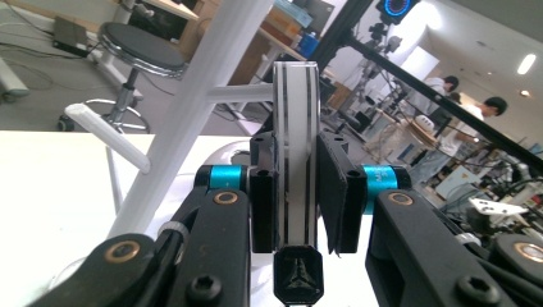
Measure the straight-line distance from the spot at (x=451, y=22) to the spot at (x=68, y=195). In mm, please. 4754
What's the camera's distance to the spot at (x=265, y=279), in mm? 303
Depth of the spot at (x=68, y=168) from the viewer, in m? 0.287
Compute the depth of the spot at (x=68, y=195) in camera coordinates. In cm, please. 26.0
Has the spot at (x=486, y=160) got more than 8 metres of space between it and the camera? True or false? false
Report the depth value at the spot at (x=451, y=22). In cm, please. 376.1
